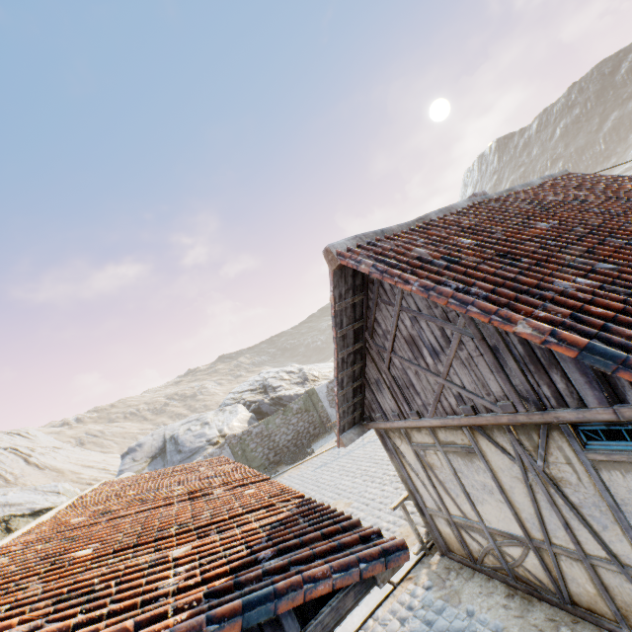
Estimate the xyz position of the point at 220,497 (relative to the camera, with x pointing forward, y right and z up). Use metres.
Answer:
(5.54, -1.67, -3.18)

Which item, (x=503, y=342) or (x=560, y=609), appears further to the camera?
(x=560, y=609)

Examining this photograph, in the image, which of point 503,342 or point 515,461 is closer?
point 503,342

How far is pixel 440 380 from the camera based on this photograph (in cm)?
446

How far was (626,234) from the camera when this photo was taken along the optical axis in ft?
13.6

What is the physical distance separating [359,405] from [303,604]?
14.1 feet

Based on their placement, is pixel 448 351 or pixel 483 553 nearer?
pixel 448 351

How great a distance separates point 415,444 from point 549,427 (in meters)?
2.64

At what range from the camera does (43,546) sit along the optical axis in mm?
4426

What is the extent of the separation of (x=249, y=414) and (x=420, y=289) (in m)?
23.8

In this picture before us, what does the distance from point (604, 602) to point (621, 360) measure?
4.03 metres

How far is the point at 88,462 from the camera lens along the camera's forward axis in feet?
133

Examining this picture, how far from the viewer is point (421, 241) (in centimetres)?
451

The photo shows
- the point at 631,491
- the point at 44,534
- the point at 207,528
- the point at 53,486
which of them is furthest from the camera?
the point at 53,486

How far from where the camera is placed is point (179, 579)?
105 inches

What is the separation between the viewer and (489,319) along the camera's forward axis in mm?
2826

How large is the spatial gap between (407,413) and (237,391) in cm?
2982

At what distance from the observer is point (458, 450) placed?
5047 mm

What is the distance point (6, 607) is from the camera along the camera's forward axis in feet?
8.87

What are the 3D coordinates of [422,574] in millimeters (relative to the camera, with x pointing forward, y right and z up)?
(6363, 2138, -5200)

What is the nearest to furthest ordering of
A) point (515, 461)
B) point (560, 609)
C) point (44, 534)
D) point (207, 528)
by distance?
1. point (207, 528)
2. point (515, 461)
3. point (560, 609)
4. point (44, 534)

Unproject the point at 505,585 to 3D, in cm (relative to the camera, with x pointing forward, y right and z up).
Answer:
(528, 316, -450)

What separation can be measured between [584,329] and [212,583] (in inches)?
140
